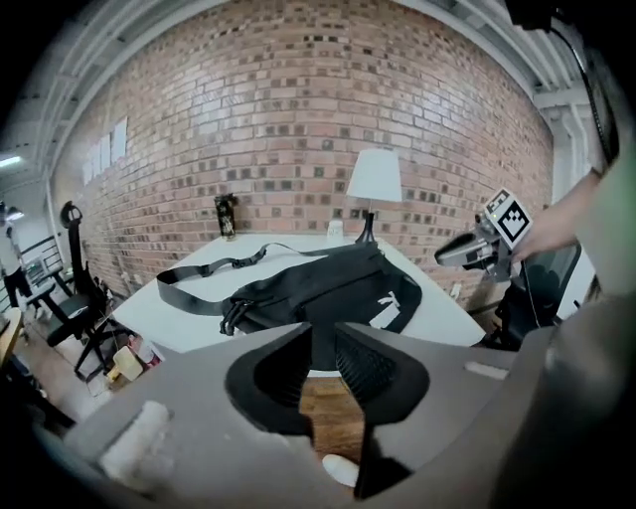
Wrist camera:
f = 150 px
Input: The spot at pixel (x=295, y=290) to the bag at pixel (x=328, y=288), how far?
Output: about 0.06 meters
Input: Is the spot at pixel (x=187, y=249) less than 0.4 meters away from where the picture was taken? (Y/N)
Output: N
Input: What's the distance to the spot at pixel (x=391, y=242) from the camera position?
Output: about 0.74 meters
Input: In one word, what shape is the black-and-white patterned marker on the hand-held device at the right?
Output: Square
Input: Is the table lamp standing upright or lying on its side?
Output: Standing upright
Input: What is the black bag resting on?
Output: A white table
